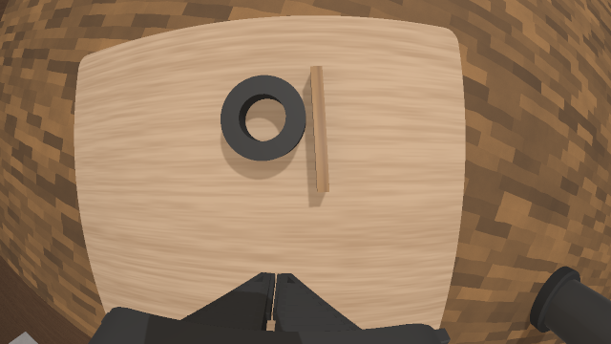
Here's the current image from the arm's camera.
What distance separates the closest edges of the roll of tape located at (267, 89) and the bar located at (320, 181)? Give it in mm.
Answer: 5 mm.
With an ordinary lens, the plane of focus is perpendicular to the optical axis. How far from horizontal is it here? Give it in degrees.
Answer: 6°.
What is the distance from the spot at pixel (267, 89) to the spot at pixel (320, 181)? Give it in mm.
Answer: 71 mm.
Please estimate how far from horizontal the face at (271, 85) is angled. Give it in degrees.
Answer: 0°.
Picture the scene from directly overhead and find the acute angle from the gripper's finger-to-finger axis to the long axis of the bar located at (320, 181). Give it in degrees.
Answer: 86°.
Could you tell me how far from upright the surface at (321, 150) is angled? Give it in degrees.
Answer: 90°.
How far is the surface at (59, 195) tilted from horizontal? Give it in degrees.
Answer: 0°.
